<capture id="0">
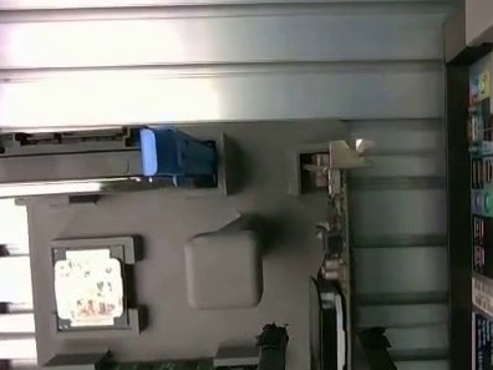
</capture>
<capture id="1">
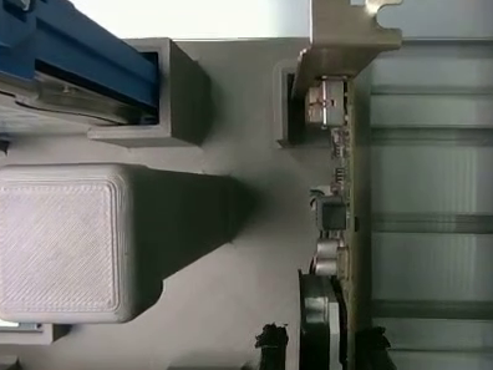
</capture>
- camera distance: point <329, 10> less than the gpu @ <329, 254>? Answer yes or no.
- Yes
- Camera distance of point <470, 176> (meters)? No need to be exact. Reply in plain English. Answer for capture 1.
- The distance from the camera to point <470, 176> comes out to 0.21 m.
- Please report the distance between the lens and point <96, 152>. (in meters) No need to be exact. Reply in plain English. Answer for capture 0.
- Point <96, 152> lies at roughly 0.19 m from the camera.
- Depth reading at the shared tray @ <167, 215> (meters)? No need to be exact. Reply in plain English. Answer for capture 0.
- By my estimate, the shared tray @ <167, 215> is 0.34 m from the camera.
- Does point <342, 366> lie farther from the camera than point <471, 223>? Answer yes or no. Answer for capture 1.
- No
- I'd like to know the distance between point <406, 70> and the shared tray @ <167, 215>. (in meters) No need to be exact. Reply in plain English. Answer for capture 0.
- Between point <406, 70> and the shared tray @ <167, 215>, the distance is 0.19 m.
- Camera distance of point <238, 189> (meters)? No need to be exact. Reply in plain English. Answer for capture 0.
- Relative to the camera, point <238, 189> sits at a depth of 0.33 m.
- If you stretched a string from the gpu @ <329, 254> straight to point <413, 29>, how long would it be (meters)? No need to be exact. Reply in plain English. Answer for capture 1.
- In the real scene, the gpu @ <329, 254> and point <413, 29> are separated by 0.12 m, point to point.
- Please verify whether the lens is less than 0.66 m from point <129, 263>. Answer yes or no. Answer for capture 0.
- Yes
